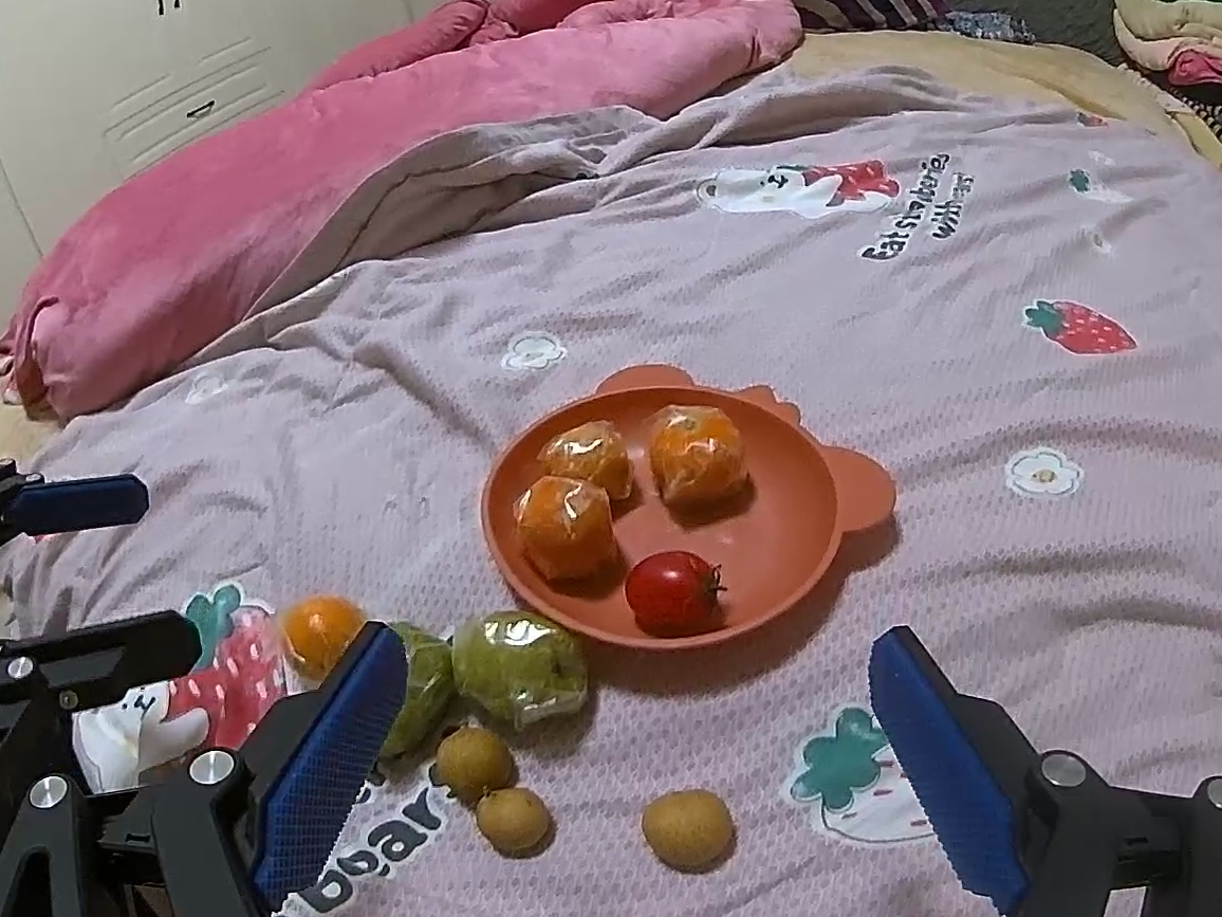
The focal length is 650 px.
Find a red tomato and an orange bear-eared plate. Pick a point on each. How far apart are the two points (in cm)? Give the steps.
Red tomato: pixel (671, 593), depth: about 22.0 cm
Orange bear-eared plate: pixel (793, 507), depth: about 25.9 cm
Gap in the image plane: about 5.8 cm
Depth gap = 25.9 - 22.0 = 3.9 cm
Straight-line distance = sqrt(gap in the image plane^2 + depth gap^2) = sqrt(5.8^2 + 3.9^2) = 7.0 cm
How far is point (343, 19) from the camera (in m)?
2.031
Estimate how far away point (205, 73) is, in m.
1.657
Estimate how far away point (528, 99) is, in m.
0.568
